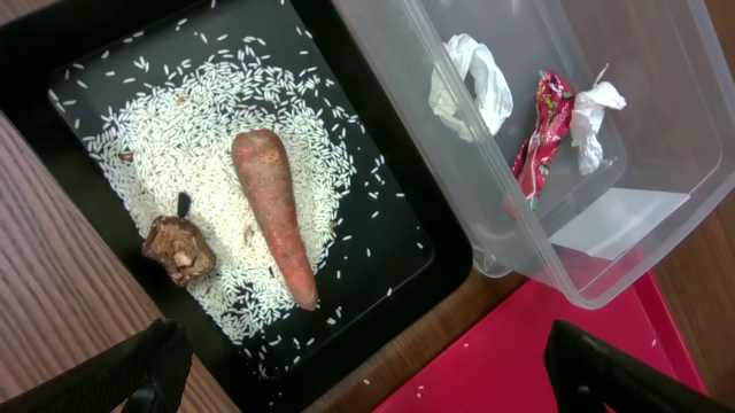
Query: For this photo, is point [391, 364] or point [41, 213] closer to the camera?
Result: Point [41, 213].
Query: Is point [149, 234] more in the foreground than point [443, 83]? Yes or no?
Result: No.
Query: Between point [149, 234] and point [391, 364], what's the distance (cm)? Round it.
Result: Around 20 centimetres.
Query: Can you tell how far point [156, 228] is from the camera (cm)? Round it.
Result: Around 23 centimetres.
